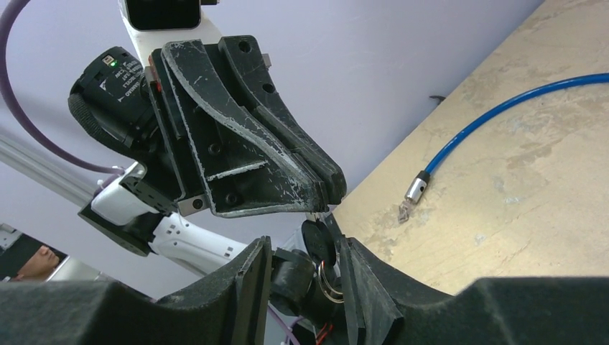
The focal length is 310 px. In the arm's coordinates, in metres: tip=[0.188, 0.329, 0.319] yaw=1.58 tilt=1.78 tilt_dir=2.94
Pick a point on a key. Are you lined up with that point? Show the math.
Key: at (316, 241)
Going straight down, the gripper lands at: (306, 232)
Error right in the image: about 0.000 m
Error up in the image: about 0.000 m
Image right, in the arm's axes = (cos(yaw), sin(yaw)) = (cos(1.58), sin(1.58)) = (-0.009, 1.000)
Image up, in the arm's axes = (-sin(yaw), cos(yaw)) = (-1.000, -0.009)
Move = error right * image right + error up * image up = 0.000 * (-0.009, 1.000) + 0.000 * (-1.000, -0.009) = (0.000, 0.000) m
New position = tip + move = (0.188, 0.329) + (0.000, 0.000) = (0.188, 0.329) m
Length of the move = sqrt(0.000^2 + 0.000^2) = 0.000 m
Lined up (within 0.02 m)? 0.000 < 0.02, so yes
